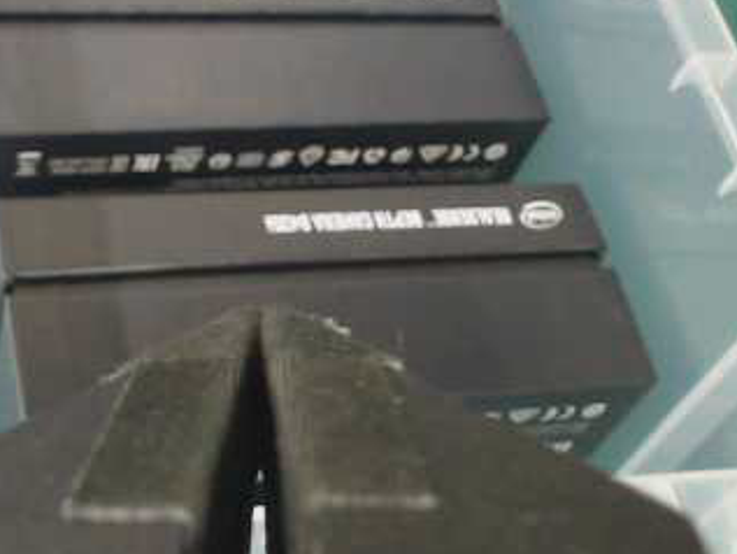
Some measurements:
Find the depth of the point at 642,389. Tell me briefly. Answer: It's about 347 mm away.
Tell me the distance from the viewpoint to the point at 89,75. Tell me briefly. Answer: The camera is 343 mm from the point at 89,75.
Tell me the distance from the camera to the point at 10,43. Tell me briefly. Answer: 341 mm from the camera.
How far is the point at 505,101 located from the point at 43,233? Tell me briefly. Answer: Around 127 mm, point to point.
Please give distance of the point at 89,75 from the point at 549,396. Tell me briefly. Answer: Somewhere around 127 mm.
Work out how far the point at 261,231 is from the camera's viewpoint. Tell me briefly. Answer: Its depth is about 331 mm.
